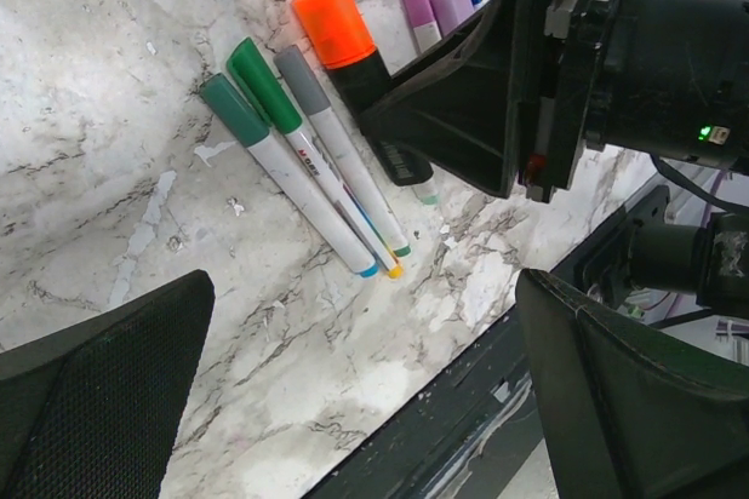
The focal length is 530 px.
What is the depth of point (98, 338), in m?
0.092
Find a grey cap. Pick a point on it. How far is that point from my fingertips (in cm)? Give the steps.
Where the fingertips would meet: at (363, 280), depth ≈ 14.9 cm
Grey cap: at (289, 59), depth ≈ 22.9 cm
Forward = object depth − fingertip depth = 22.9 − 14.9 = 8.0 cm
Right of the fingertips ≈ -3.7 cm
Down from the fingertips ≈ -8.6 cm
Total distance = √(forward² + right² + down²) = √(8.0² + (-3.7)² + (-8.6)²) = 12.3 cm
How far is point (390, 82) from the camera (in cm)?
25.0
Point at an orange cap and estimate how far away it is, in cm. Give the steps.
Position in the image: (325, 7)
Opposite edges: (309, 38), (359, 13)
Size in the image = √((359 − 309)² + (38 − 13)²) = 56 px
Physical size ≈ 2.5 cm
Distance = focal length × physical size / size in the image = 530 × 2.5 / 56 = 23.7 cm
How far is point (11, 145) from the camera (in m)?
0.169
